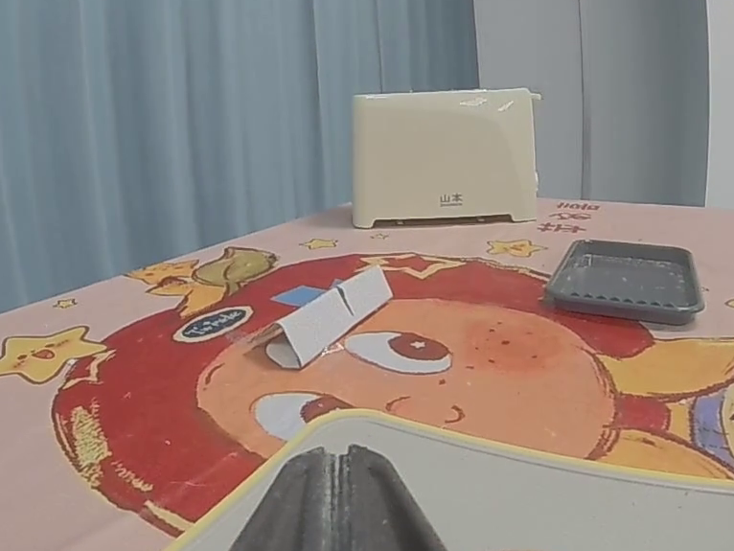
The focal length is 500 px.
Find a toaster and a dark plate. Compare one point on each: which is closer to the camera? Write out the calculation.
Toaster: pixel (444, 157), depth: about 57.0 cm
Dark plate: pixel (625, 276), depth: about 34.2 cm
Depths: 34.2 < 57.0
Answer: dark plate
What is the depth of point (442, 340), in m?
0.293
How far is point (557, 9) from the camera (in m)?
2.436
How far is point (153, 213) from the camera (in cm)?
108.5
